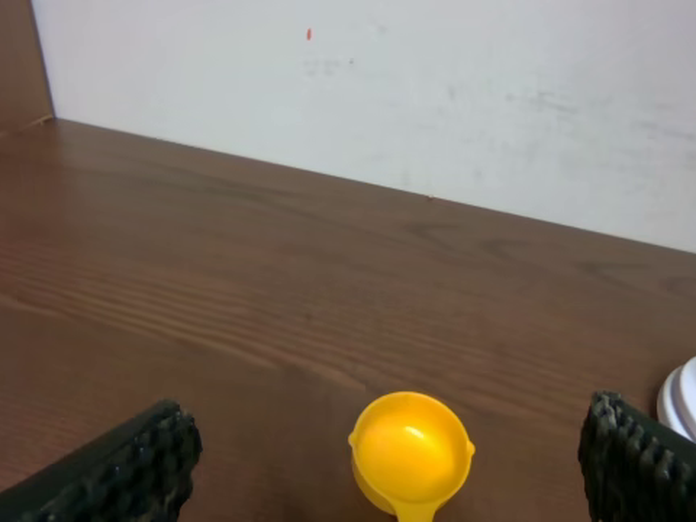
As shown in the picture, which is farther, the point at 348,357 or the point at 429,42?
the point at 429,42

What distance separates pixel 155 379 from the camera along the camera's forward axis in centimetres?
31.2

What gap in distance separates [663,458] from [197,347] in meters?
0.311

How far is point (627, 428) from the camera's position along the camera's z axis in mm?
79

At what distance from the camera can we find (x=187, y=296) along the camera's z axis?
38.5 cm

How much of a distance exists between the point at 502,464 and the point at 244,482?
0.491 feet

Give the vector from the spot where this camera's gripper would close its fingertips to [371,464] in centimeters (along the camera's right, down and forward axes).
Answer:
(0.5, 7.8, 16.3)

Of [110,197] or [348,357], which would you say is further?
[110,197]

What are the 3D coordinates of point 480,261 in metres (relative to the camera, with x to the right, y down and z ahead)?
(0.136, 0.001, 0.473)

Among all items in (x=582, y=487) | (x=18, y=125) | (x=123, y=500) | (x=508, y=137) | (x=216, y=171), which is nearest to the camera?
(x=123, y=500)

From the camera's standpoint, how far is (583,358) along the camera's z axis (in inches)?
14.28

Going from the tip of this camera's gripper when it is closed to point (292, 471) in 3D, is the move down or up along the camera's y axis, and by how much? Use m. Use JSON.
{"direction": "down", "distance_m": 0.083}

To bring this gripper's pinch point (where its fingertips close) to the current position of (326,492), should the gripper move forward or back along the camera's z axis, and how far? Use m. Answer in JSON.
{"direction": "forward", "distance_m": 0.161}

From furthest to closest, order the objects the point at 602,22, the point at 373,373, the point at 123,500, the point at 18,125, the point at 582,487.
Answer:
1. the point at 18,125
2. the point at 602,22
3. the point at 373,373
4. the point at 582,487
5. the point at 123,500

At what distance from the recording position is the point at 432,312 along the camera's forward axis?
39.5 cm

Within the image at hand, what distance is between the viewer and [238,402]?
302 millimetres

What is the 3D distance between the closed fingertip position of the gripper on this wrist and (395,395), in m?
0.185

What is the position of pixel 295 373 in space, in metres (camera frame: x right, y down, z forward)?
(-0.035, 0.076, 0.325)

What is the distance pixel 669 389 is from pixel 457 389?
0.154 meters

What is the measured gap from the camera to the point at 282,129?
61.3 cm

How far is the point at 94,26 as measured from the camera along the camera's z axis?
1.991 ft

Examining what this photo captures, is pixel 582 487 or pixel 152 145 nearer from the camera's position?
pixel 582 487

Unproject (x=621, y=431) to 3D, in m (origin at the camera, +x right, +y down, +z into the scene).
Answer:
(0.050, 0.031, 0.081)

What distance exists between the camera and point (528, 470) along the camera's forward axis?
0.274 meters

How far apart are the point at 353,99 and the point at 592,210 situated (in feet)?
1.082

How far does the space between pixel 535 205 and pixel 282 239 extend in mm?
327

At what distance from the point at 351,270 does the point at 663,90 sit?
0.401 metres
